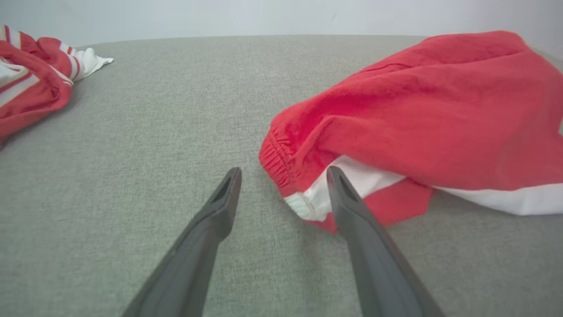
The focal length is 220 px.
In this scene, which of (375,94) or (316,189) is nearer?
(316,189)

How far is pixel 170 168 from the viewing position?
16.7cm

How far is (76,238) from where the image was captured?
135mm

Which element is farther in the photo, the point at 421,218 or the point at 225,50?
the point at 225,50

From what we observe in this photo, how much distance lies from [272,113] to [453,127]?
14.3 centimetres

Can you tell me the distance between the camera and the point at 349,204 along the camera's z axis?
8.3cm

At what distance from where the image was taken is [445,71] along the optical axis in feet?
0.513

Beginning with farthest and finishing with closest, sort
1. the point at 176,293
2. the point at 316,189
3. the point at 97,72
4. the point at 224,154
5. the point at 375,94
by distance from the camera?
the point at 97,72 → the point at 224,154 → the point at 375,94 → the point at 316,189 → the point at 176,293

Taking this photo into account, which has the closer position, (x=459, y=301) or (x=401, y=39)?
(x=459, y=301)

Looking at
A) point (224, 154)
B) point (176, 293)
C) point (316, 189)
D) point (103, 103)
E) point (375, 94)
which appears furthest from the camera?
point (103, 103)

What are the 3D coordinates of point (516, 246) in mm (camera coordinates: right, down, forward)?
(175, 58, 150)

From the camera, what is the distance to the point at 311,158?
0.412 feet

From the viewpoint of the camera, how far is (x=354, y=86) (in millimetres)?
140

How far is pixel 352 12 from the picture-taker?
523 mm

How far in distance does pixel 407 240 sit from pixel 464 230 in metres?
0.048

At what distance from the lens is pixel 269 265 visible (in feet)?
0.439

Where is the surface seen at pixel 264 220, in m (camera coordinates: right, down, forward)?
(-0.012, 0.036, 0.148)

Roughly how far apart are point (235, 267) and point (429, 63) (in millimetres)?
220

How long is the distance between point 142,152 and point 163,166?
2.7 cm

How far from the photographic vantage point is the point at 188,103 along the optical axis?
21.5cm

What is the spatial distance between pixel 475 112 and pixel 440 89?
0.029 meters

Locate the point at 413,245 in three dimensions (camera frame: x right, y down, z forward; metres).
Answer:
(0.090, 0.053, 0.146)
